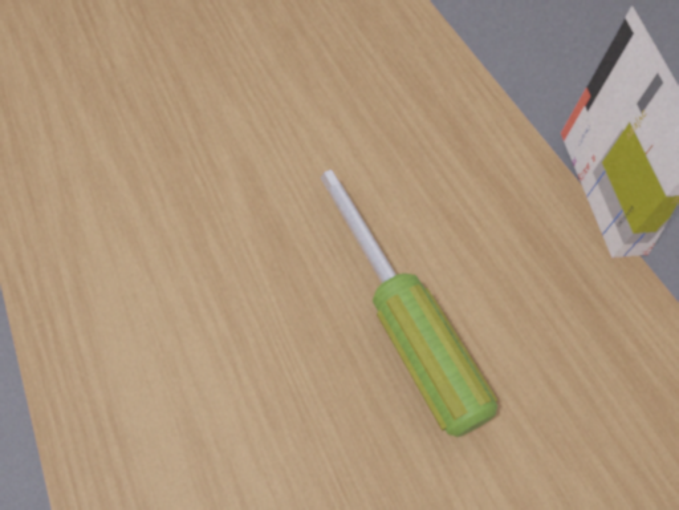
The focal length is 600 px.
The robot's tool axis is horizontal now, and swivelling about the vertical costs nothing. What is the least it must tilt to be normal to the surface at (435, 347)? Approx. 83°
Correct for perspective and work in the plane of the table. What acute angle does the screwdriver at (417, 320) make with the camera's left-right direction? Approx. 64°
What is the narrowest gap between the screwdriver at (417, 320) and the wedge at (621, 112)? Approx. 108 millimeters
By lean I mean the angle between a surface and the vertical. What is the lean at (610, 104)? Approx. 0°
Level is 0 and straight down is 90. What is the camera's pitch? Approx. 59°
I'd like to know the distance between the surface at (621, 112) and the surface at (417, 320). Approx. 153 millimeters
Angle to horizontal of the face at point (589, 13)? Approx. 0°
